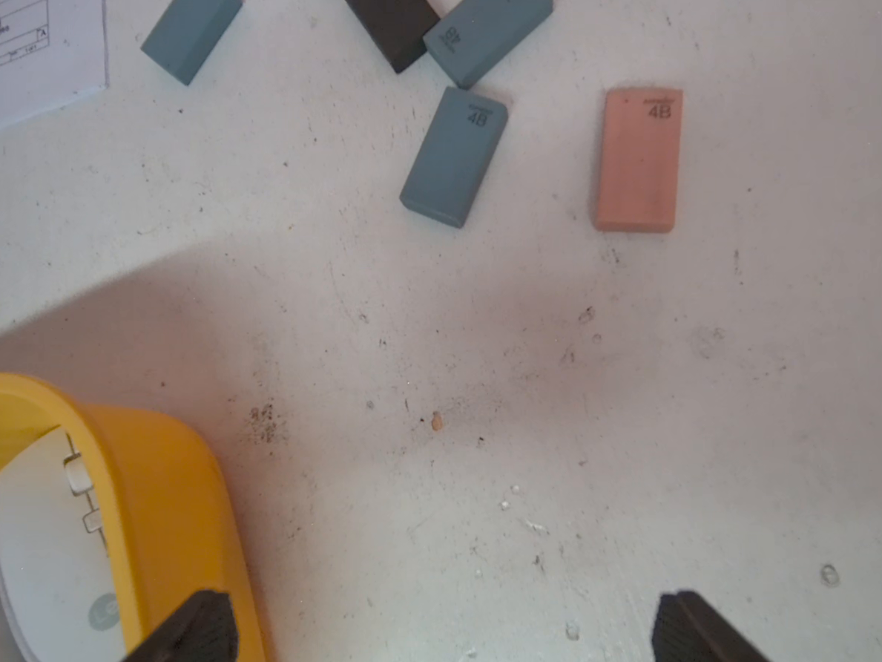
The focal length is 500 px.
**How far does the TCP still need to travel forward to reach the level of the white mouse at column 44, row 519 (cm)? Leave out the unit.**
5.6

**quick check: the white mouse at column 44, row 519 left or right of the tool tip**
left

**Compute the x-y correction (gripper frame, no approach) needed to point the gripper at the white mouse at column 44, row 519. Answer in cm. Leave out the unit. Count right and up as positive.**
[-13.4, -3.3]

